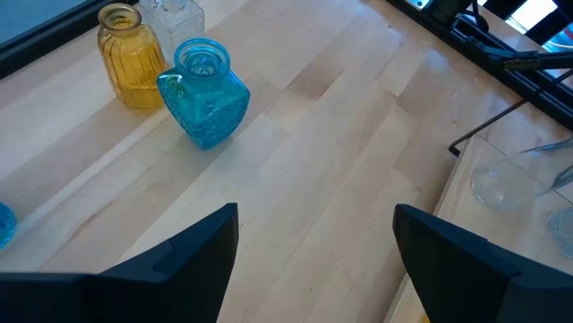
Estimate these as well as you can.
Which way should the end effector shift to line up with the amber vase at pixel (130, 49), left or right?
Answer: That's left.
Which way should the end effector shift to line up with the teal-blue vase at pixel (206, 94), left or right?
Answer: That's left.
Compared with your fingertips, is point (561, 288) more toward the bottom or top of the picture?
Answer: Point (561, 288) is closer to the bottom edge than the fingertips.
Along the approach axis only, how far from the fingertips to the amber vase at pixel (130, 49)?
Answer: 204 mm in the pointing direction.
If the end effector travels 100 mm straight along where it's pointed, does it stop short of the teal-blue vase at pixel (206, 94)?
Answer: yes
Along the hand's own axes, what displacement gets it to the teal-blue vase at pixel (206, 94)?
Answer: It's 86 mm to the left, 25 mm up and 174 mm forward in the gripper's frame.
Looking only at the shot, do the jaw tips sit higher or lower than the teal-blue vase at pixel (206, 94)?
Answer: In the shot, the jaw tips appear lower than the teal-blue vase at pixel (206, 94).
